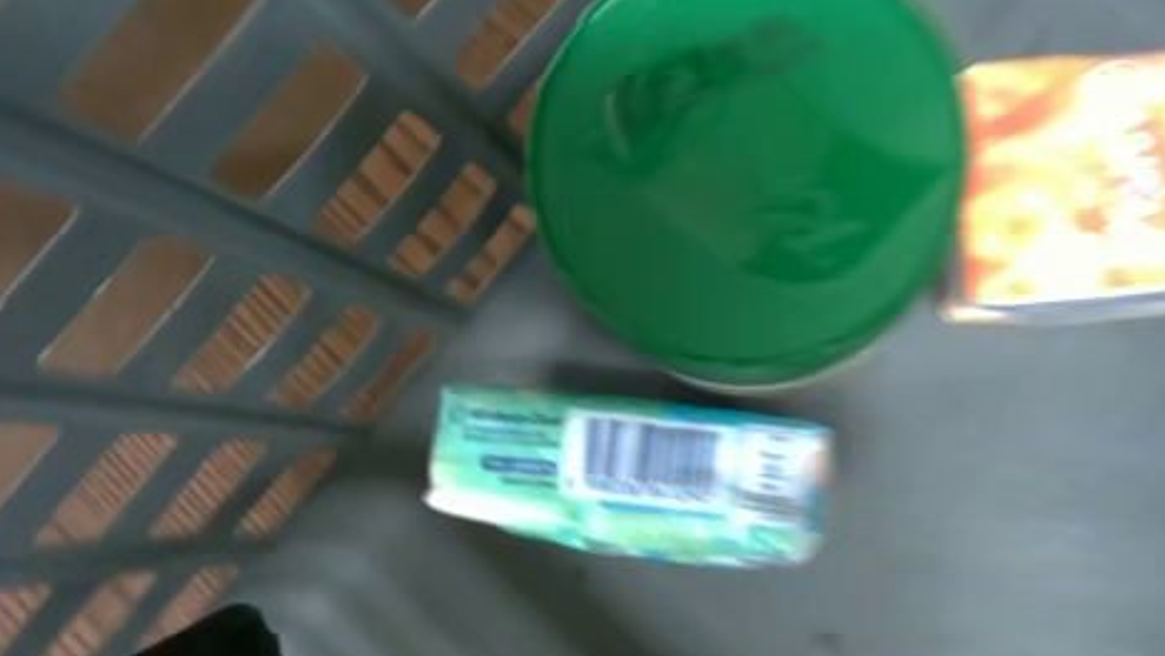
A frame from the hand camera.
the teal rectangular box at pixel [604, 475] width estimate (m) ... 0.030
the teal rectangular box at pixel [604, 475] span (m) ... 0.077
